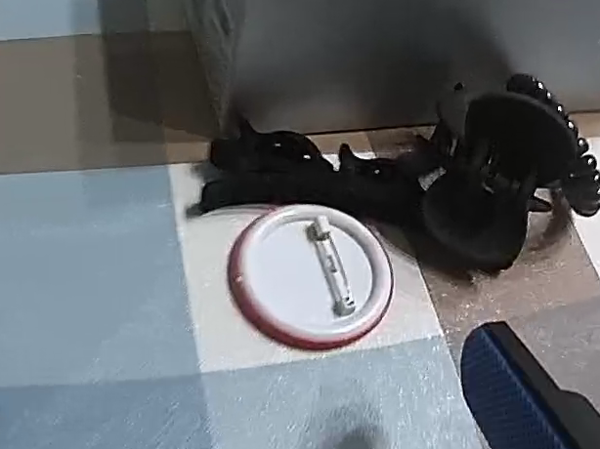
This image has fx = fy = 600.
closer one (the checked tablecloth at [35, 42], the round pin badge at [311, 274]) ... round pin badge
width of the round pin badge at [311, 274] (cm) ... 4.4
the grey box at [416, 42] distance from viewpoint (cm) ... 16.3
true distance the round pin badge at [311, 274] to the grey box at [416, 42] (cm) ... 7.2
